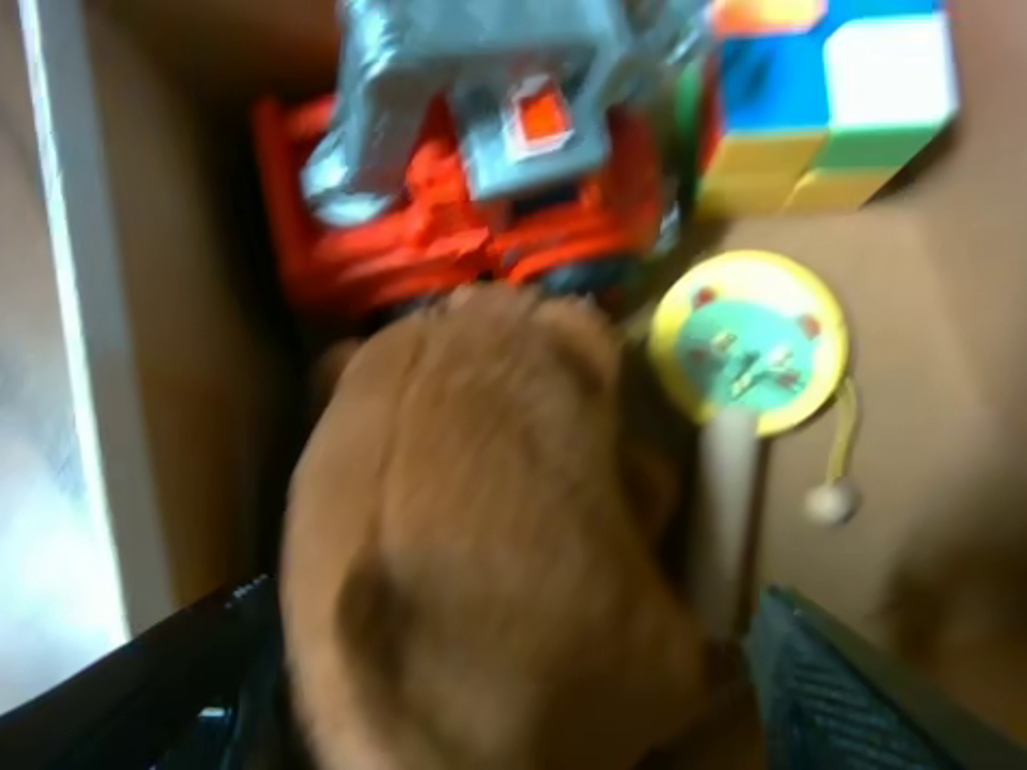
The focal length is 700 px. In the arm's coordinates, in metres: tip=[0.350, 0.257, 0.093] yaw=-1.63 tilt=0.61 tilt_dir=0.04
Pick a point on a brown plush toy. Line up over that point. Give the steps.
Brown plush toy: at (477, 535)
Where the gripper would land: (516, 620)
Offset right in the picture ≈ -0.006 m
Offset up in the picture ≈ 0.013 m
Picture right, in the arm's axes = (cos(yaw), sin(yaw)) = (cos(-1.63), sin(-1.63)) = (-0.059, -0.998)
Picture up, in the arm's axes = (-sin(yaw), cos(yaw)) = (0.998, -0.059)
Move = offset right × picture right + offset up × picture up = -0.006 × (-0.059, -0.998) + 0.013 × (0.998, -0.059) = (0.013, 0.005) m
Goal = tip + move = (0.350, 0.257) + (0.013, 0.005) = (0.363, 0.262) m
Distance to move = √(0.013² + 0.005²) = 0.014 m
Lined up already (within 0.02 m)? 0.014 < 0.02, so yes
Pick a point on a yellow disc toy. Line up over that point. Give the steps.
Yellow disc toy: at (754, 344)
Where the gripper would land: (516, 620)
Offset right in the picture ≈ 0.060 m
Offset up in the picture ≈ 0.061 m
Picture right, in the arm's axes = (cos(yaw), sin(yaw)) = (cos(-1.63), sin(-1.63)) = (-0.059, -0.998)
Picture up, in the arm's axes = (-sin(yaw), cos(yaw)) = (0.998, -0.059)
Move = offset right × picture right + offset up × picture up = 0.060 × (-0.059, -0.998) + 0.061 × (0.998, -0.059) = (0.057, -0.063) m
Goal = tip + move = (0.350, 0.257) + (0.057, -0.063) = (0.407, 0.194) m
Distance to move = √(0.057² + (-0.063)²) = 0.085 m
Lined up already (within 0.02 m)? 0.085 ≥ 0.02, so no
